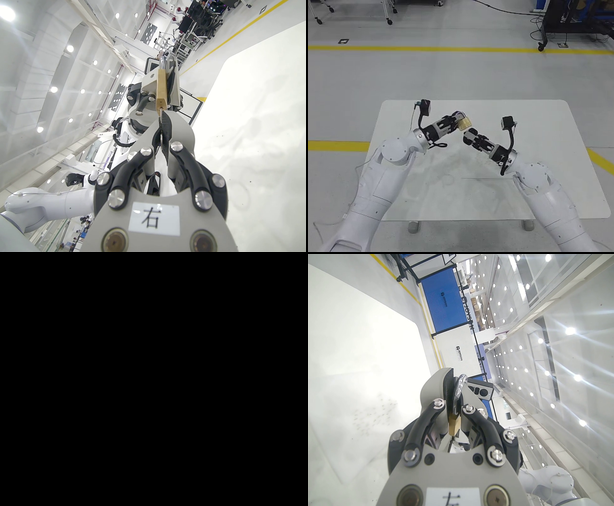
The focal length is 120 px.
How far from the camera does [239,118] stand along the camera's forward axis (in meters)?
0.323

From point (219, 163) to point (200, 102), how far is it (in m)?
2.128

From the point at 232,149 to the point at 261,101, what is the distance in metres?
0.144

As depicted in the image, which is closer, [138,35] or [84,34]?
[84,34]

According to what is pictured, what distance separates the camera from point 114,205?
6.3cm

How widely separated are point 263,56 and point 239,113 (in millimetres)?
193

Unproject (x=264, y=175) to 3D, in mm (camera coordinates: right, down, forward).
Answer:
(211, 95, 211)

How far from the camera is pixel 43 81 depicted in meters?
2.947

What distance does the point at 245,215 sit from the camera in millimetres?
215

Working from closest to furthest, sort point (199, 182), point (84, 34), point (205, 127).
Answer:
point (199, 182)
point (205, 127)
point (84, 34)

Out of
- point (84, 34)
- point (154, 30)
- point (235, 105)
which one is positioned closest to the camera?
point (235, 105)

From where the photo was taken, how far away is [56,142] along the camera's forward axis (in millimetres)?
4577

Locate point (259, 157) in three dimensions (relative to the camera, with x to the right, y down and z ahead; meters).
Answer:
(0.221, 0.066, 0.235)

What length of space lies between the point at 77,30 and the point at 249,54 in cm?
449.1

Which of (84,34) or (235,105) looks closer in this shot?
(235,105)

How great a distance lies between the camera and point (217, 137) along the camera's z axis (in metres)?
0.384

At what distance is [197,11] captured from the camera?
3.038 m

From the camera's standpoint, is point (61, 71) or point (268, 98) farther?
point (61, 71)

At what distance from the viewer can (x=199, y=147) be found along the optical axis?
45.7 cm

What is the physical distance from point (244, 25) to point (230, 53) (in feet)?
1.937

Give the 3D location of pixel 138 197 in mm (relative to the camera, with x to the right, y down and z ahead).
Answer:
(-8, 41, 69)

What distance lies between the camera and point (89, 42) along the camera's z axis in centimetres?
371.4

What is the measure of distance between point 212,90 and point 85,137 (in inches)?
272.21
